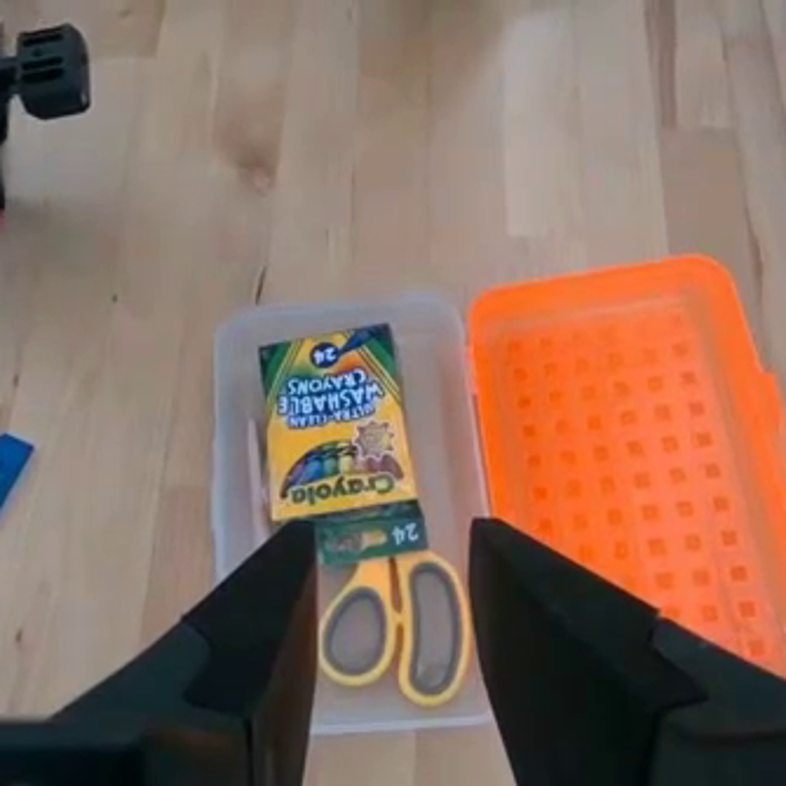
(1) Someone wants to drag the scissors to the orange lid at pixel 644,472. Do they drag it right or left in the picture?
Solution: right
(2) Is the yellow-green crayon box at pixel 331,376 over 30 mm across?
Solution: yes
(3) Taking the yellow-green crayon box at pixel 331,376 as the fixed target, in which direction, right or left, must the orange lid travel within the frame?
Solution: left
(4) To get to the yellow-green crayon box at pixel 331,376, what vertical direction in the photo does the scissors need to move in?
Solution: up
